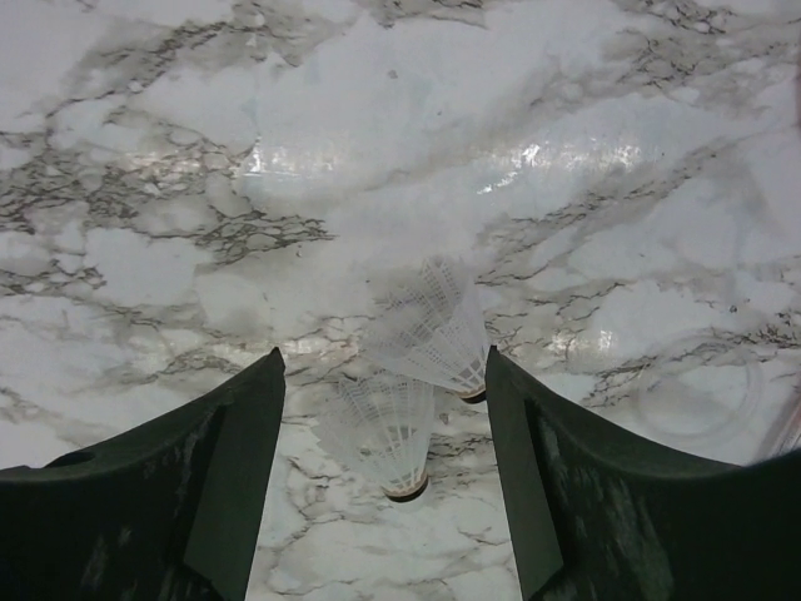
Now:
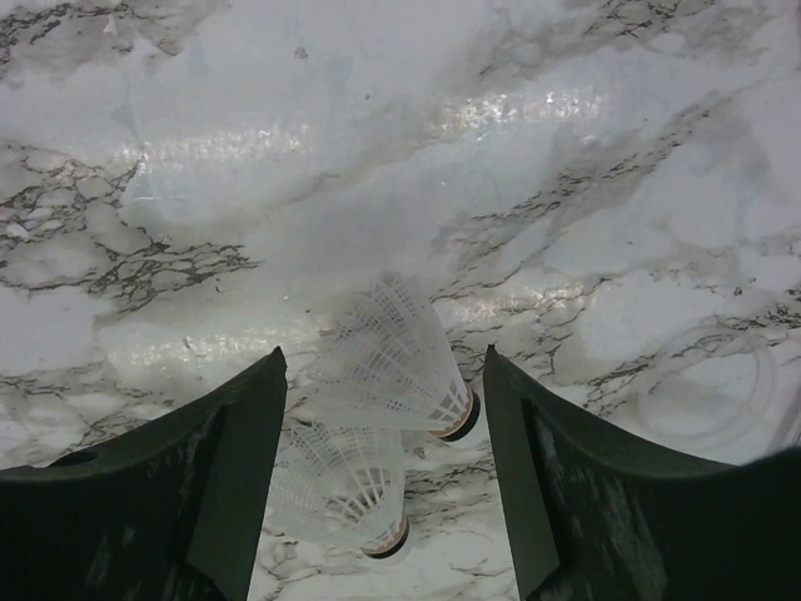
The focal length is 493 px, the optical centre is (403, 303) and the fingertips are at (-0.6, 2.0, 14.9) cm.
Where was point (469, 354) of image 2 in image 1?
[497, 335]
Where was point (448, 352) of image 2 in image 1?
[481, 329]
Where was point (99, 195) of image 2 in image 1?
[219, 168]
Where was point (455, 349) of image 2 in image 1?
[487, 328]
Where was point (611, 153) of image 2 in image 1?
[632, 178]
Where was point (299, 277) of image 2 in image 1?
[365, 252]
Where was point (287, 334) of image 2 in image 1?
[348, 299]
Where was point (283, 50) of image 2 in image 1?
[379, 71]
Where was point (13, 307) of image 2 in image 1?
[135, 249]
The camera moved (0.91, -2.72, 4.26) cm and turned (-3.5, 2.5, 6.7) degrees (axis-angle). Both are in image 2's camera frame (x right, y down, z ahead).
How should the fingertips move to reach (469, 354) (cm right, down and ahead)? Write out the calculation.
Same point in image 1: (497, 335)
Lens distortion: small
Without the rotation = (497, 335) rotated by (3.5, -2.5, -6.7) degrees = (476, 295)
Parallax in y = 295 − 354 = -59 px
Pixels from centre = 295 − 303 = -8 px
Depth = (focal length × move down − pixels from centre × move ahead) / parallax = (493 × (-2.72) − (-8) × 4.26) / (-59) = (-1340.96 − (-34.08)) / (-59) = -1306.88 / (-59) = 22.2 cm
Right of the camera = (x − centre x) × depth / focal length = (469 − 403) × 22.2 / 493 = 3.0 cm
Down from the camera = (y − centre y) × depth / focal length = (354 − 303) × 22.2 / 493 = 2.3 cm
Offset = (right, down, depth) − fingertips = (3.0, 2.3, 22.2) − (-0.6, 2.0, 14.9) = (3.6, 0.3, 7.3) cm
Between the fingers? no
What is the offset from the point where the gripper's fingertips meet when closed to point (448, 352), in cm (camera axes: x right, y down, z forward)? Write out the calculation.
Same point in image 1: (481, 329)
Lens distortion: small
Without the rotation = (481, 329) rotated by (3.5, -2.5, -6.7) degrees = (460, 291)
Parallax in y = 291 − 352 = -61 px
Pixels from centre = 291 − 303 = -12 px
Depth = (focal length × move down − pixels from centre × move ahead) / parallax = (493 × (-2.72) − (-12) × 4.26) / (-61) = (-1340.96 − (-51.12)) / (-61) = -1289.84 / (-61) = 21.1 cm
Right of the camera = (x − centre x) × depth / focal length = (448 − 403) × 21.1 / 493 = 1.9 cm
Down from the camera = (y − centre y) × depth / focal length = (352 − 303) × 21.1 / 493 = 2.1 cm
Offset = (right, down, depth) − fingertips = (1.9, 2.1, 21.1) − (-0.6, 2.0, 14.9) = (2.5, 0.1, 6.2) cm
Between the fingers? no
